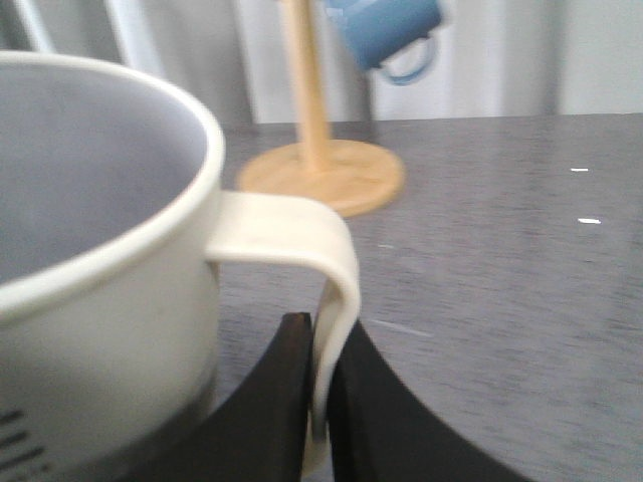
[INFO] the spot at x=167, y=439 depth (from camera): 0.10 m
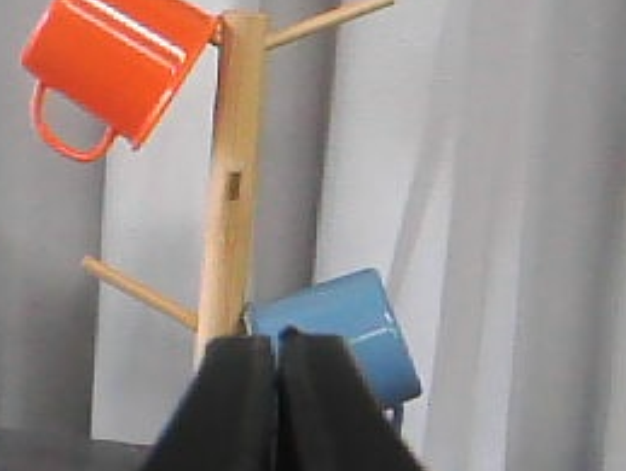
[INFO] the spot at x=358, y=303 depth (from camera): 0.57 m
